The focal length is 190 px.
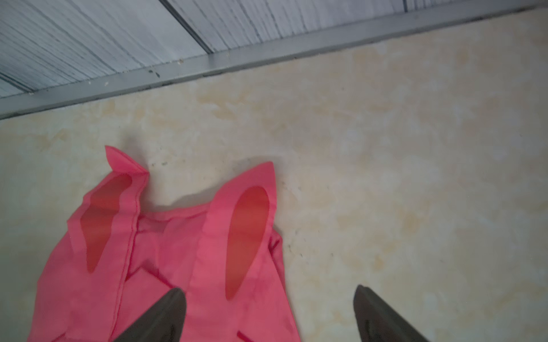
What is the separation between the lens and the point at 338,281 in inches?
7.18

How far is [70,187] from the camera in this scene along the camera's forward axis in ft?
0.698

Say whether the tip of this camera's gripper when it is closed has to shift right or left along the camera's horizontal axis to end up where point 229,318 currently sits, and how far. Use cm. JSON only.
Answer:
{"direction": "left", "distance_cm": 3.8}

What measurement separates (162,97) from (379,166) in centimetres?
24.6

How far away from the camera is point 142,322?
6.9cm

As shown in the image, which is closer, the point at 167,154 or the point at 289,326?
the point at 289,326

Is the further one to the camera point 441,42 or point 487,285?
point 441,42

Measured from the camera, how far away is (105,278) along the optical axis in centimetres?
18.4

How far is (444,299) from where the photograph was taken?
0.174 meters

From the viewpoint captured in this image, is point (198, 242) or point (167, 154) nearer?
point (198, 242)

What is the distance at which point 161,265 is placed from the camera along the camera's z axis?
0.598 ft

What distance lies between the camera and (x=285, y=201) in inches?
7.63

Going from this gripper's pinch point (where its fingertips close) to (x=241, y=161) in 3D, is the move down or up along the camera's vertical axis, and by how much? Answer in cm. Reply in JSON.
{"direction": "up", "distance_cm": 6.8}

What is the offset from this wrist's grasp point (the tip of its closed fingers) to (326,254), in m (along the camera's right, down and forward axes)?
(0.053, 0.017, 0.091)

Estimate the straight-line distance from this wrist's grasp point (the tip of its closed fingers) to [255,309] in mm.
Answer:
109

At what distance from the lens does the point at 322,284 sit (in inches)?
7.21

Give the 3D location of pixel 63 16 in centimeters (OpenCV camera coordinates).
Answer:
(-18.0, -13.2, 16.7)

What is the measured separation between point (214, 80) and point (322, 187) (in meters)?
0.163

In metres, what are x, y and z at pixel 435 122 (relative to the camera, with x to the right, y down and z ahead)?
(0.166, -0.054, 0.192)

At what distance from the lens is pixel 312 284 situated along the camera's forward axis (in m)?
0.184

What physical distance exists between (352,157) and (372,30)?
12.8cm

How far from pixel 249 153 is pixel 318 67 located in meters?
0.116

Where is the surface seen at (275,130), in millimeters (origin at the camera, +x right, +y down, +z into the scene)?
(5, -49, 203)

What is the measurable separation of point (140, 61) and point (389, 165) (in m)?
0.284

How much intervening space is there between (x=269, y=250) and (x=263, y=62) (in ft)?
0.619
